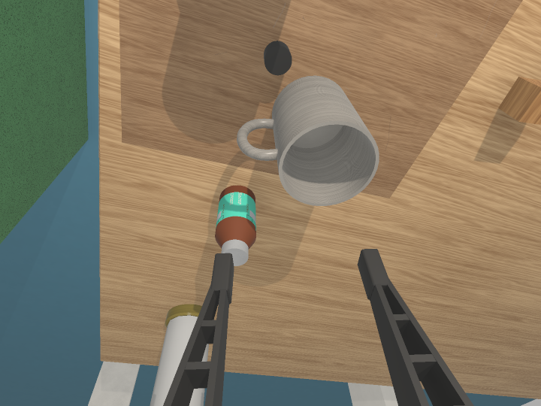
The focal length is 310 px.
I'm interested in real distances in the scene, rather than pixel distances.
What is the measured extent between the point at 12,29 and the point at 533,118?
97.6 cm

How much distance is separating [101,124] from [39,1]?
702 mm

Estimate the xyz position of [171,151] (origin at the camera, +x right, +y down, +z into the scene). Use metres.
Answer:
(-0.117, -0.061, 0.364)

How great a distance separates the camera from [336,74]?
12.47 inches

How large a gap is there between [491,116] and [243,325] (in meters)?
0.54

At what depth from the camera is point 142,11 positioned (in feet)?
0.90

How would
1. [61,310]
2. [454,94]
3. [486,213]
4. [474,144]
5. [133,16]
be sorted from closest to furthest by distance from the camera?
[133,16] < [454,94] < [474,144] < [486,213] < [61,310]

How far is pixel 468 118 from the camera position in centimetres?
35.6

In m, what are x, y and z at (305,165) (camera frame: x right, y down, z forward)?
(0.038, -0.041, 0.335)

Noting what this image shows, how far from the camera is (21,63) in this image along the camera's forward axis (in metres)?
0.75

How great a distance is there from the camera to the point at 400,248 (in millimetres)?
498

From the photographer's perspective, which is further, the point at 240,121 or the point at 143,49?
the point at 240,121

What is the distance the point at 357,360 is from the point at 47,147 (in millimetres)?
1094

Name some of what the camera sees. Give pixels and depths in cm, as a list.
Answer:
- cube (524, 101): 31.9 cm
- cap (277, 58): 28.5 cm
- mug (322, 150): 35.5 cm
- bottle (236, 222): 34.7 cm

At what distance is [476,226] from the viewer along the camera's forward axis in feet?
1.55

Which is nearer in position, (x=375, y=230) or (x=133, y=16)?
(x=133, y=16)

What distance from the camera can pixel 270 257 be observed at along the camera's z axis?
496mm

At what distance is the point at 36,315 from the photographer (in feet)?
6.85
